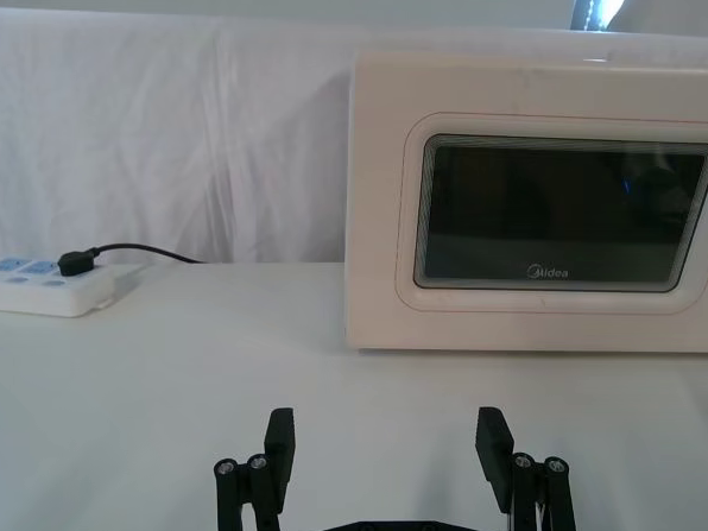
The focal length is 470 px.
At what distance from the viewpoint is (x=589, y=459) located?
31.1 centimetres

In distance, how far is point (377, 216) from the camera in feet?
1.184

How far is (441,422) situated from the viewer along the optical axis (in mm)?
342

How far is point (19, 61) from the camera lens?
1.893ft

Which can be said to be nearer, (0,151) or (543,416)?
(543,416)

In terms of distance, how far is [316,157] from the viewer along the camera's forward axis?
0.641m

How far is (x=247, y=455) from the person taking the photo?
1.023 ft

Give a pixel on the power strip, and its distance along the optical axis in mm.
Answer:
(40, 288), 474 mm

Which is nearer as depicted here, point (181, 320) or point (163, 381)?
point (163, 381)

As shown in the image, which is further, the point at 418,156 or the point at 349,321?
the point at 349,321

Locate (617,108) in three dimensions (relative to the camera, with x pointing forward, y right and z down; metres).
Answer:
(0.333, 0.189, -0.113)

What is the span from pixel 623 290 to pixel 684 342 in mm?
81

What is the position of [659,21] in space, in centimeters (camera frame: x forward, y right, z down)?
(82.5, 54.7, -43.6)

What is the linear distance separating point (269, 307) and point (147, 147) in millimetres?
292

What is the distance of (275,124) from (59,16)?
0.283 metres

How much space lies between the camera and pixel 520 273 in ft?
1.280

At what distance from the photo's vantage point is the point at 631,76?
325 millimetres

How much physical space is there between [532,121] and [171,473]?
340mm
